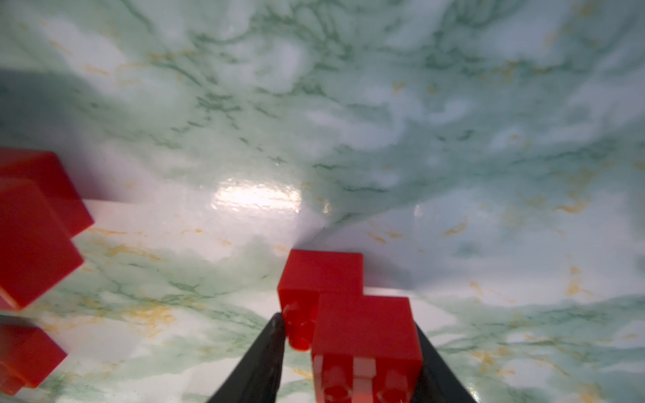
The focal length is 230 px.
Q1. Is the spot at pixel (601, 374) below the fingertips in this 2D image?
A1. yes

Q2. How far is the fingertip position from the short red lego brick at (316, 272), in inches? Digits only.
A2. 1.1

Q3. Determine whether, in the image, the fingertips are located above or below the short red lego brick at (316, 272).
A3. below

